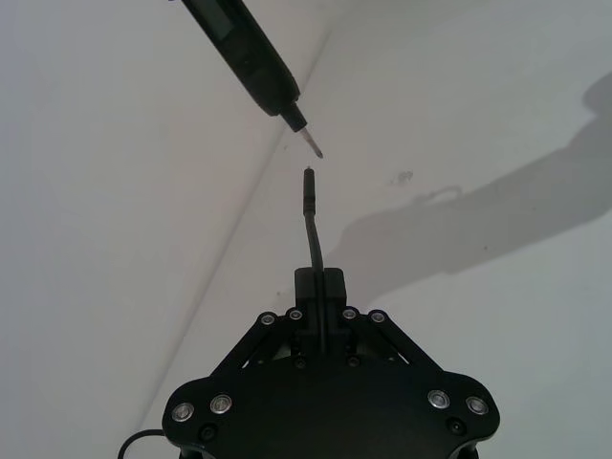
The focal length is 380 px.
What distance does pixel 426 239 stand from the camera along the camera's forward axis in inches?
12.78

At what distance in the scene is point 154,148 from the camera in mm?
581

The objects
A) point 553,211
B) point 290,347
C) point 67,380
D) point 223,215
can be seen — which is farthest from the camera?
point 223,215

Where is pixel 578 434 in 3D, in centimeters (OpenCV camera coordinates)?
(14.0, 10.4, 19.1)

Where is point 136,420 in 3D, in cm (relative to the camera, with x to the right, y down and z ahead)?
(-22.9, 25.7, 50.7)

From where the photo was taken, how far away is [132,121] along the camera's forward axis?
562mm

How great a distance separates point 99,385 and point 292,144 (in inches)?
18.70

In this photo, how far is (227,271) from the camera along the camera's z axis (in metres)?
0.589

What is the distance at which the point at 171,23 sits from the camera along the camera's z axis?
61.9 centimetres

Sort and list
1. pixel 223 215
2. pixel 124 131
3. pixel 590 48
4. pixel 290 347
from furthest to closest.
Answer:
pixel 223 215, pixel 124 131, pixel 590 48, pixel 290 347

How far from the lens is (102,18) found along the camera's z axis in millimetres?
544

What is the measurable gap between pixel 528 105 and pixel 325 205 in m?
0.230

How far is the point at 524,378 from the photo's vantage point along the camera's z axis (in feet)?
0.720

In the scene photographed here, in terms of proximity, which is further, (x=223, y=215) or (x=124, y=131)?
(x=223, y=215)

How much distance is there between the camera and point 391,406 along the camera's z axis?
0.335 feet

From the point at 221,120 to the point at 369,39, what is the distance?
29.8cm

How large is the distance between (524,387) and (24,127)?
57.7 centimetres

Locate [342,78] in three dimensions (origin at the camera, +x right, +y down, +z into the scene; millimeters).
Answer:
(63, -256, 630)

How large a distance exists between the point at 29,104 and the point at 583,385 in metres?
0.613

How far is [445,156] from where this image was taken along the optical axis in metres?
0.363

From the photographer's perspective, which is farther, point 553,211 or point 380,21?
point 380,21

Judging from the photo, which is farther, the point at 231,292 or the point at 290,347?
the point at 231,292

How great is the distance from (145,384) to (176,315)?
10.3cm
